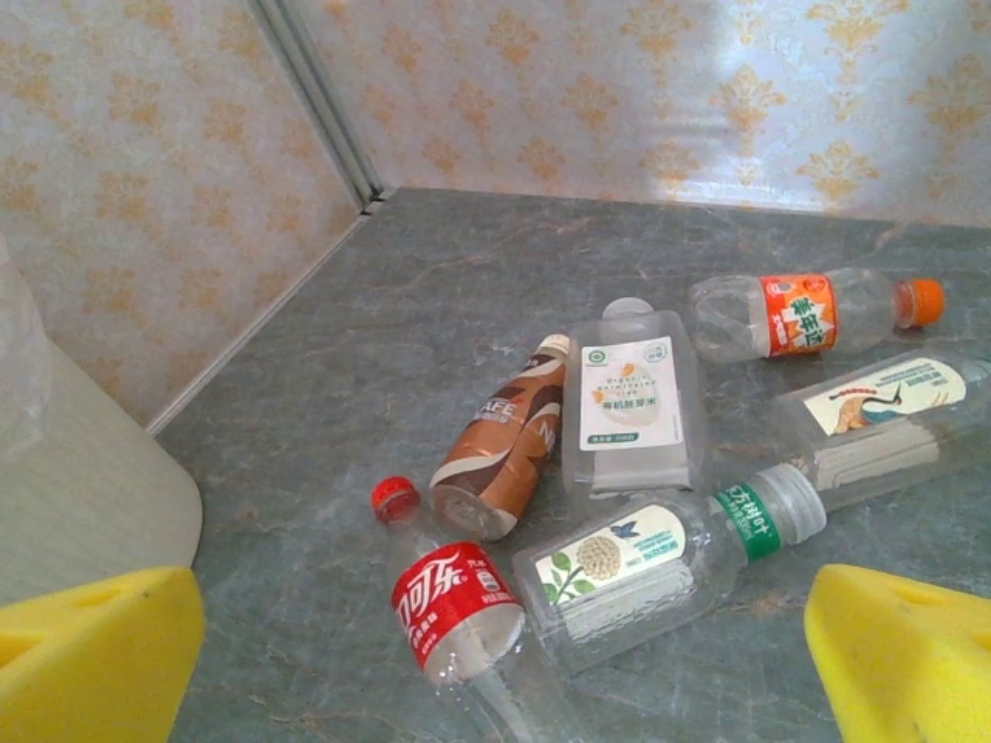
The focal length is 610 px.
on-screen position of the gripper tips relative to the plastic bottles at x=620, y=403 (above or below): below
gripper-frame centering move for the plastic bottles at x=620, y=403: right: 7 centimeters, then down: 11 centimeters
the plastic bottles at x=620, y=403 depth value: 38 centimeters
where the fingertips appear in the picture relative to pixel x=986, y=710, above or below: above
